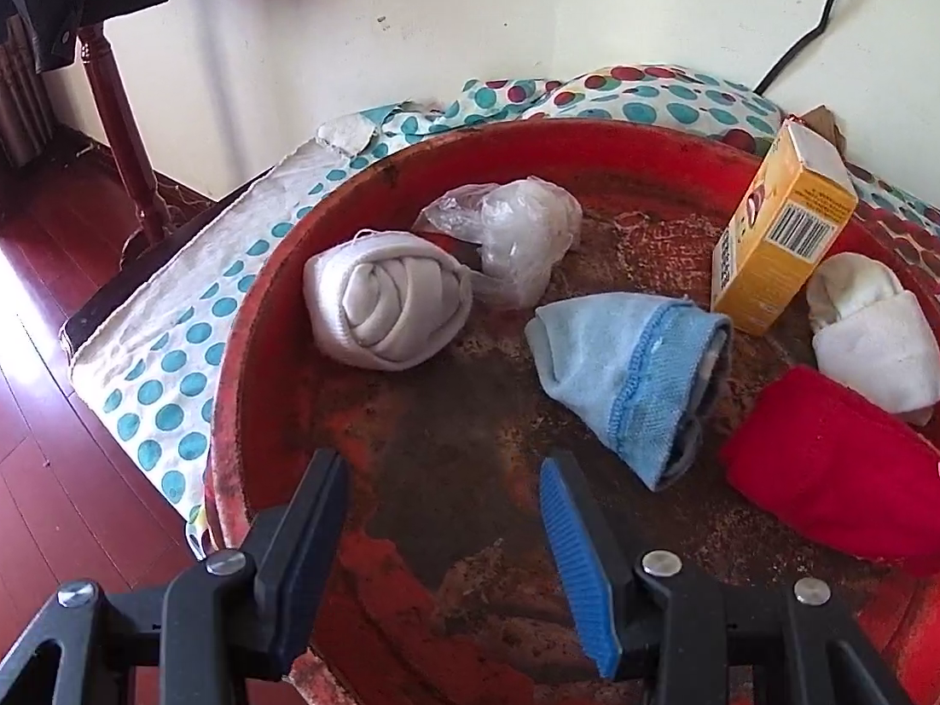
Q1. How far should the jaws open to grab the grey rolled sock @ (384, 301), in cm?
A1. roughly 6.4 cm

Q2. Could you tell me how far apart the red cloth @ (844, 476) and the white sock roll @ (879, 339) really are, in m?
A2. roughly 0.079 m

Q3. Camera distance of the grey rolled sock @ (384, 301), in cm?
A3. roughly 17.2 cm

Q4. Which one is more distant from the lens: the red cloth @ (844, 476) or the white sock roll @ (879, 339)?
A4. the white sock roll

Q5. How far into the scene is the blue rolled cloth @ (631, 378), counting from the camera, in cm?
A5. roughly 14.8 cm

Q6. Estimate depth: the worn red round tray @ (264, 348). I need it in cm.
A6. roughly 17.3 cm

